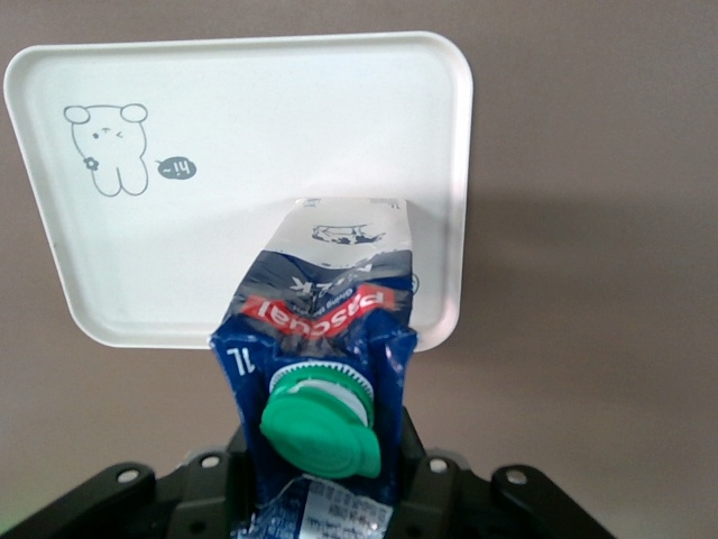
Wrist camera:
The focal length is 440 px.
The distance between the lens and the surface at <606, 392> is 0.35 m.
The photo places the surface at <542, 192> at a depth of 0.30 m.
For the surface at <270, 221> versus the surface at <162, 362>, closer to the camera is the surface at <270, 221>.
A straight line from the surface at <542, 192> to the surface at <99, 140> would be 0.31 m long.
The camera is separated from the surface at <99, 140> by 0.30 m.
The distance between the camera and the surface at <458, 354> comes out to 0.35 m.
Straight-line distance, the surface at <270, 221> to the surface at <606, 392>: 0.30 m.
